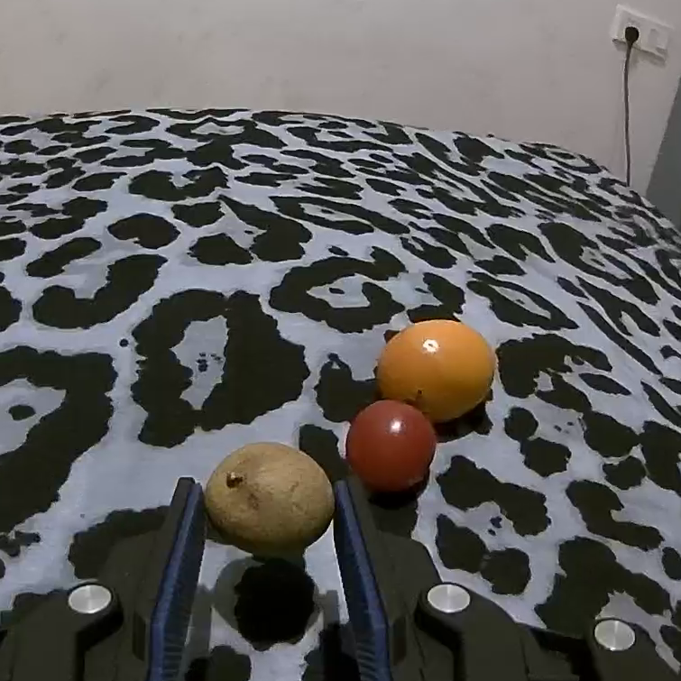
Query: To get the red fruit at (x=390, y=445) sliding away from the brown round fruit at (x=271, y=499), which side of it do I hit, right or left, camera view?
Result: Left
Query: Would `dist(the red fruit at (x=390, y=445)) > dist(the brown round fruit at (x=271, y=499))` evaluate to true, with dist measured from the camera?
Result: Yes
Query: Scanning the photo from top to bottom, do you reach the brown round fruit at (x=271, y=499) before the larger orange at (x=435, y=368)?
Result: No
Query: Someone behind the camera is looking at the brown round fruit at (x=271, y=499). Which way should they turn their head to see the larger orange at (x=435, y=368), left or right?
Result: Right
